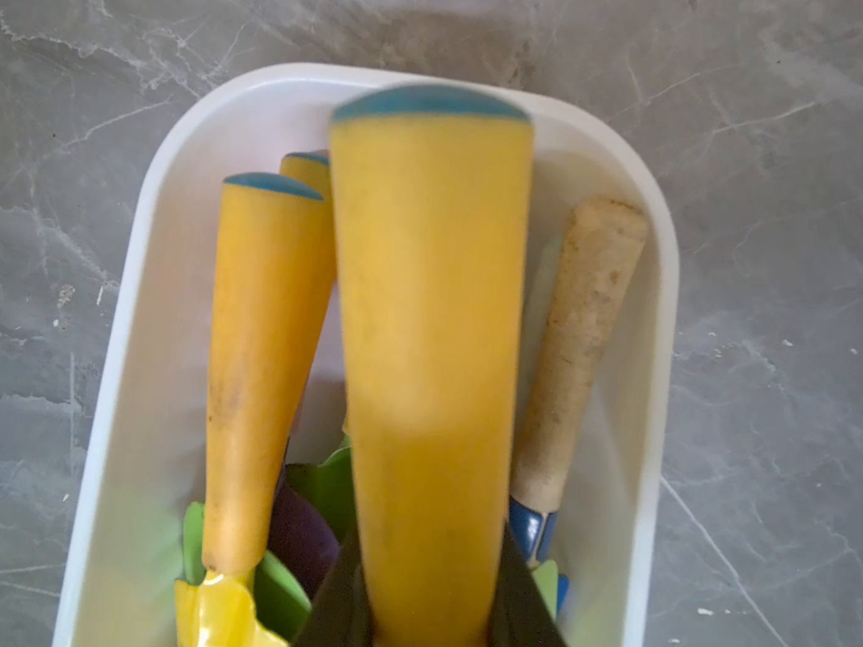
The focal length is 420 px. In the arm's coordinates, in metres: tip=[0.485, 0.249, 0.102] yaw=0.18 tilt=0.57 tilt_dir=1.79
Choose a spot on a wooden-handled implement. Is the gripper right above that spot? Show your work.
Wooden-handled implement: at (581, 345)
Spot straight below the gripper: (423, 521)
Offset right in the picture: about 0.046 m
Offset up in the picture: about 0.036 m
Picture right, in the arm's axes = (cos(yaw), sin(yaw)) = (cos(0.18), sin(0.18)) = (0.984, 0.179)
Picture up, in the arm's axes = (-sin(yaw), cos(yaw)) = (-0.179, 0.984)
Move = offset right * picture right + offset up * picture up = 0.046 * (0.984, 0.179) + 0.036 * (-0.179, 0.984) = (0.039, 0.044) m
New position = tip + move = (0.485, 0.249) + (0.039, 0.044) = (0.524, 0.293) m
Length of the move = sqrt(0.039^2 + 0.044^2) = 0.059 m
Lined up (within 0.02 m)? 0.059 >= 0.02, so no
